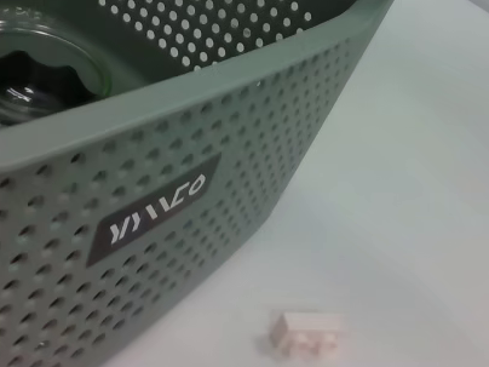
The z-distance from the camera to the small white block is fourteen inches.
